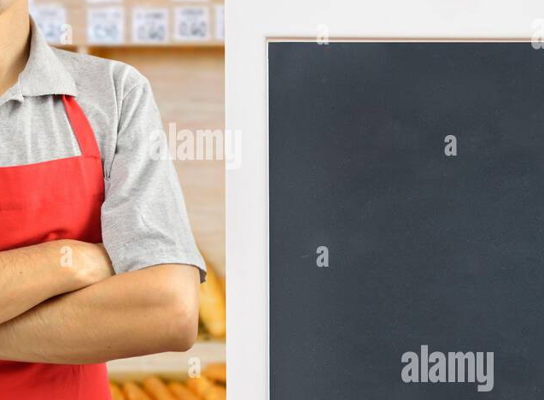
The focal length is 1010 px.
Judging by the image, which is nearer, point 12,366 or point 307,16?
point 307,16

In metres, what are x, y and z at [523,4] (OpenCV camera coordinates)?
(0.24, -0.19, 0.98)

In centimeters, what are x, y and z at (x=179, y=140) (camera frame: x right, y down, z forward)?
(-24, -15, 255)

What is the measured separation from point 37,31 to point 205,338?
1.17 meters

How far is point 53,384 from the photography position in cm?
119

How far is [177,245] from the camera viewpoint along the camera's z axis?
110 cm

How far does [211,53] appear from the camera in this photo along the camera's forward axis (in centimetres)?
248

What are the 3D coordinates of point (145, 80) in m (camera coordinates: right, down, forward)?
(-0.16, -0.15, 1.24)

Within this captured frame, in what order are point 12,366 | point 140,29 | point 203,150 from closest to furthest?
point 12,366 → point 140,29 → point 203,150

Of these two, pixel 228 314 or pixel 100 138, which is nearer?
pixel 228 314

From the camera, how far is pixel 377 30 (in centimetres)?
98

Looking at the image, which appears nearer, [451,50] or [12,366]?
[451,50]

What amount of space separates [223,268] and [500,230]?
1.58 meters

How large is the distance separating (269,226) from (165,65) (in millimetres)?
1540

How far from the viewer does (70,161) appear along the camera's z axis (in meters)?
1.17

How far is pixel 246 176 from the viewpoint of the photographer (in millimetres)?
973

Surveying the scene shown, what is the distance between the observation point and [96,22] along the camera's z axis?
2.08 m

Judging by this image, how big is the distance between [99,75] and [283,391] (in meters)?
0.48

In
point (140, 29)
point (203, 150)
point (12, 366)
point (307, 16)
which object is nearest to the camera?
point (307, 16)

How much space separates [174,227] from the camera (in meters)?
1.12

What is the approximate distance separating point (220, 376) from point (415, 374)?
4.09 feet

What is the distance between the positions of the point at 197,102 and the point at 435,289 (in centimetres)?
155

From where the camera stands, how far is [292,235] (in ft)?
3.25
